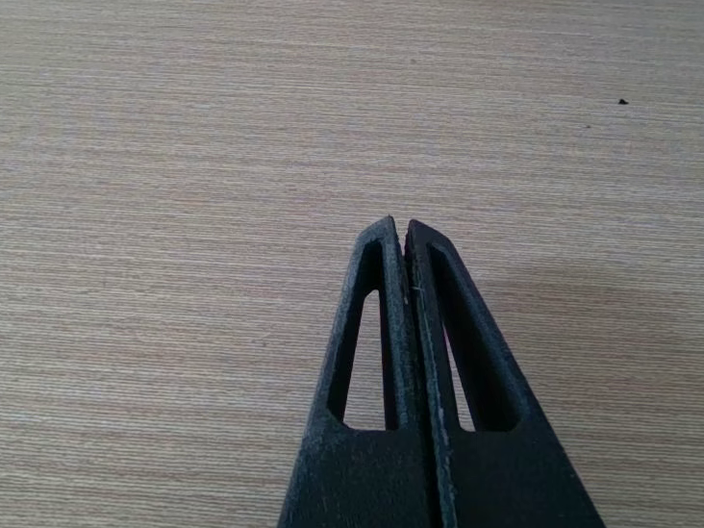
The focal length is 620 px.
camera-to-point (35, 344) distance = 14.6 centimetres.
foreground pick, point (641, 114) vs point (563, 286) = Point (563, 286).
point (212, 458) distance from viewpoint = 13.1 centimetres.
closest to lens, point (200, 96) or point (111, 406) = Point (111, 406).
